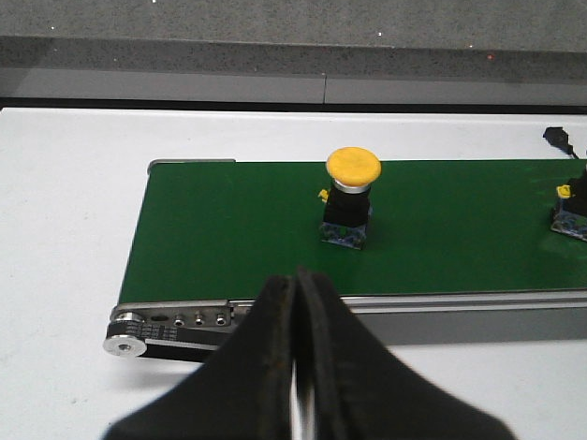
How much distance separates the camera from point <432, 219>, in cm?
38.9

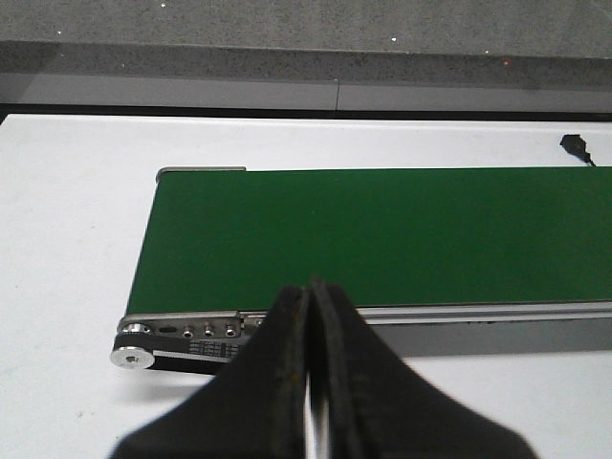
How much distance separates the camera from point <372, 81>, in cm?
58.3

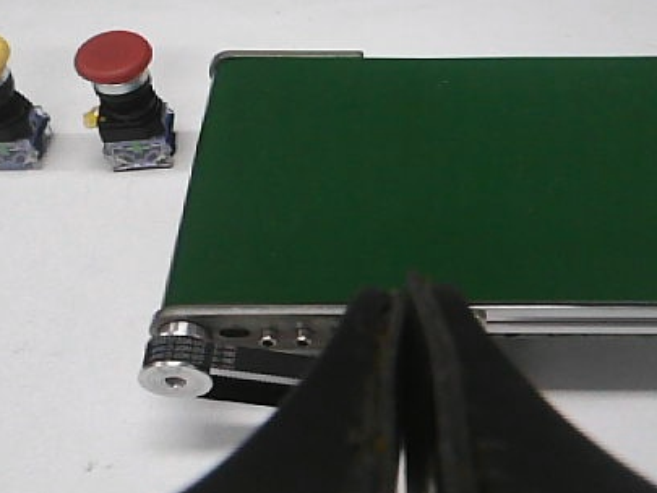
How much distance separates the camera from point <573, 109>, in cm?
38.1

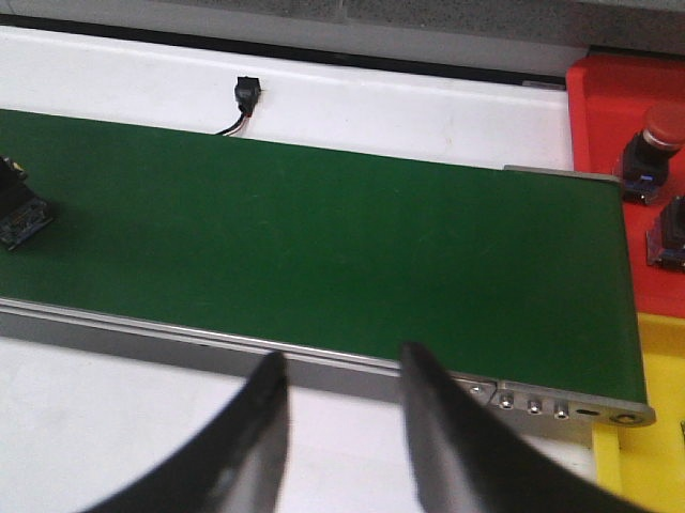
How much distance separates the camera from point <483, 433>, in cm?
8.3

